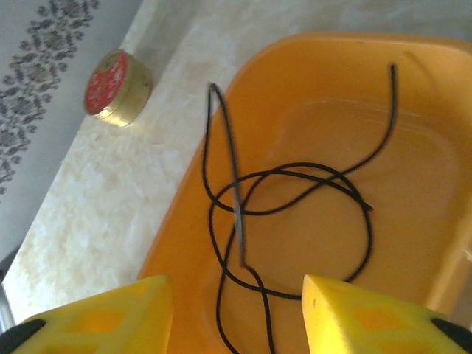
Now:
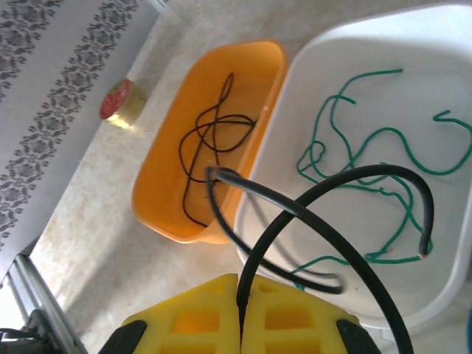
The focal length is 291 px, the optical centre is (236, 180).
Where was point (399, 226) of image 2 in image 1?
out of view
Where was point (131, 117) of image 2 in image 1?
[130, 113]
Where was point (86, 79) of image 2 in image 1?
[66, 40]
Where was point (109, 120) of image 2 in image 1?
[99, 117]
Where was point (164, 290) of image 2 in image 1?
out of view
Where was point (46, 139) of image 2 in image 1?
[13, 127]
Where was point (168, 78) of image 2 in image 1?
[187, 56]
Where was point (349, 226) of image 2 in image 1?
out of view
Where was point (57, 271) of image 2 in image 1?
hidden
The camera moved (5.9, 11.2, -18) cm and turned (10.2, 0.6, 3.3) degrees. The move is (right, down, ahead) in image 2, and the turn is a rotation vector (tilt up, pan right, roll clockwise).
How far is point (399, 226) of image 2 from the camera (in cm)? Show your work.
In image 1: out of view, so can't triangulate
Estimated depth ≈ 23.5 cm
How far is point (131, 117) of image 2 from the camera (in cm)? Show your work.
In image 1: (130, 113)
Lens distortion: small
Without the rotation = (130, 113) rotated by (-10.2, -0.6, -3.3) degrees = (127, 172)
Parallax in y = 172 - 117 = 55 px
Pixels from centre = 172 - 180 = -8 px
Depth = (focal length × move down - pixels from centre × move ahead) / parallax = (291 × 11.2 - (-8) × (-18)) / 55 = (3259.2 - 144) / 55 = 3115.2 / 55 = 56.6 cm
